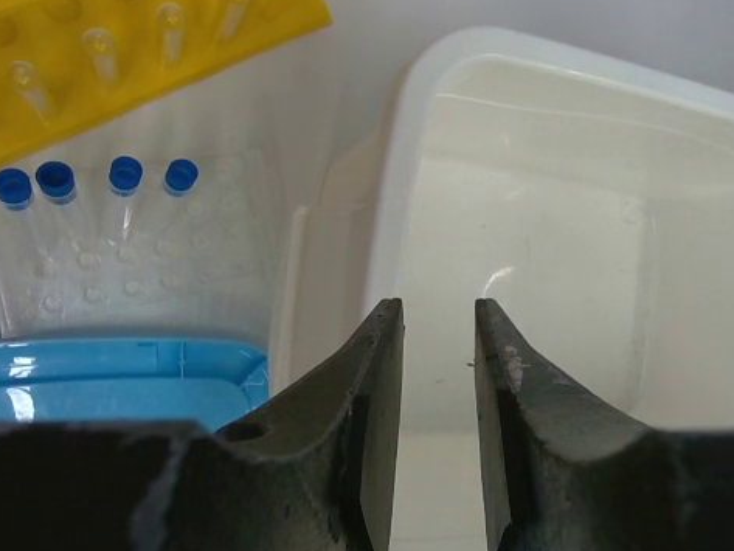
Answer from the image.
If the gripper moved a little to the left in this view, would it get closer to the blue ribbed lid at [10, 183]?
yes
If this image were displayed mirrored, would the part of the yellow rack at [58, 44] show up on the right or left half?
right
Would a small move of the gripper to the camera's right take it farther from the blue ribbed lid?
yes
